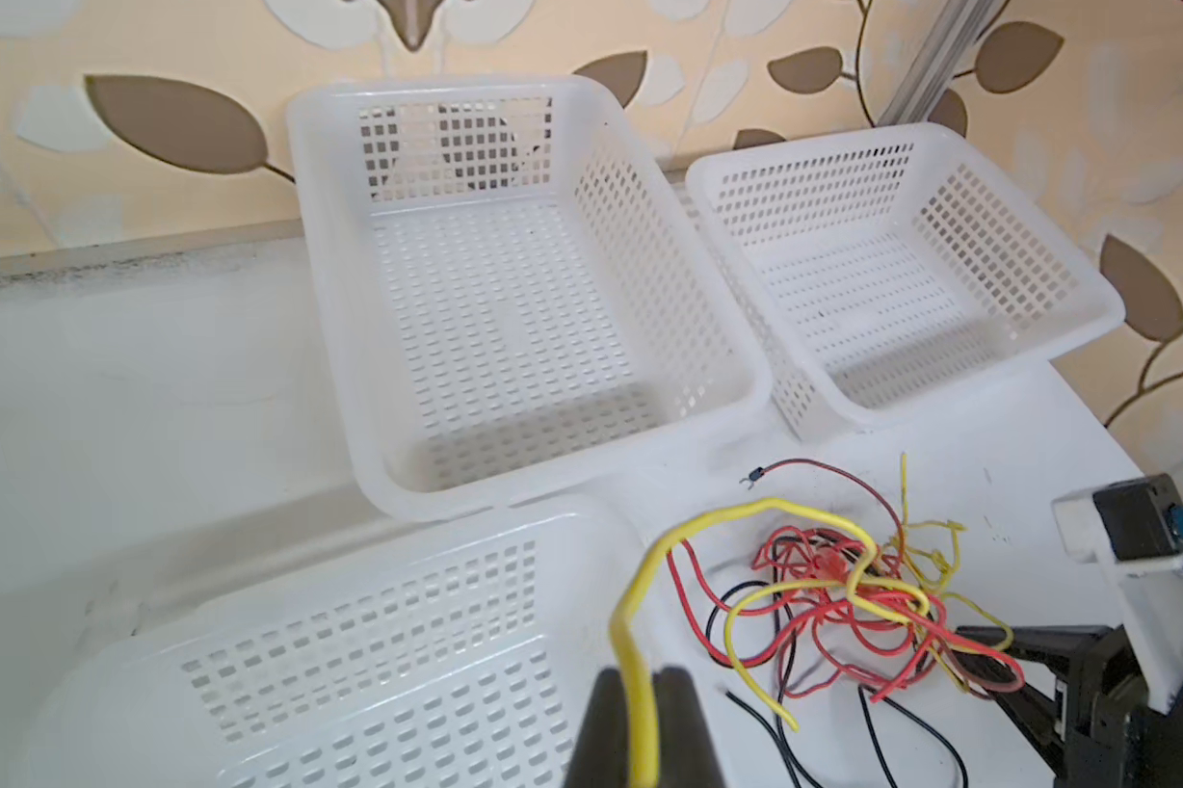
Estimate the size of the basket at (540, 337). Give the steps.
Real size ~ 26.5 cm
Edge pixels: (321, 317), (697, 234)
Size in the image = sqrt((697 - 321)**2 + (317 - 234)**2) = 385 px
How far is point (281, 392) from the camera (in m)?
0.457
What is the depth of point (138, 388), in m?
0.437
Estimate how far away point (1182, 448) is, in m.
0.639
